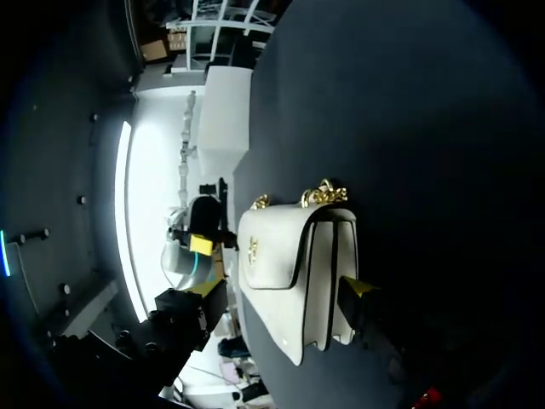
Question: What is the depth value of the bag at pixel (289,273)?
A. 0.227 m
B. 0.116 m
Answer: B

Question: Pick the farther one: the spot at (301,361) or the spot at (249,343).
A. the spot at (301,361)
B. the spot at (249,343)
Answer: B

Question: Find out if the spot at (280,67) is farther than 0.12 m from the camera
A. No
B. Yes
Answer: B

